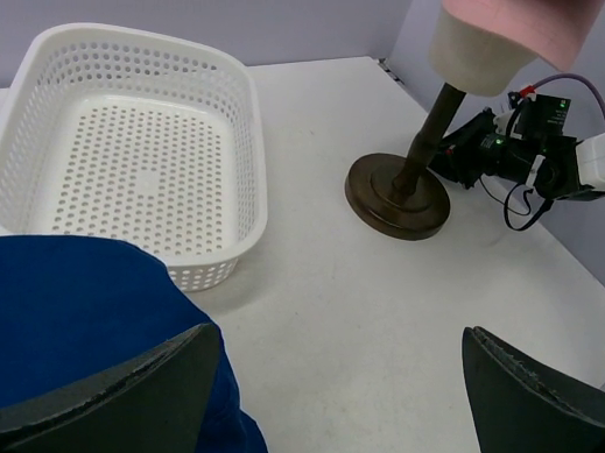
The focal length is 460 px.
compared to the pale pink cap seen at [515, 26], the royal-blue bucket hat seen at [91, 311] is more to the left in this shot.
The horizontal direction the pale pink cap seen at [515, 26] must move in the image to reach the white perforated basket seen at [255, 136] is left.
toward the royal-blue bucket hat seen at [91, 311], the camera-relative depth direction for the pale pink cap seen at [515, 26]: closer
the depth move for the pale pink cap seen at [515, 26] to reach the white perforated basket seen at [255, 136], relative to the camera, is farther
In this shot, the vertical image direction of the pale pink cap seen at [515, 26] with respect to the white perforated basket seen at [255, 136] is up.
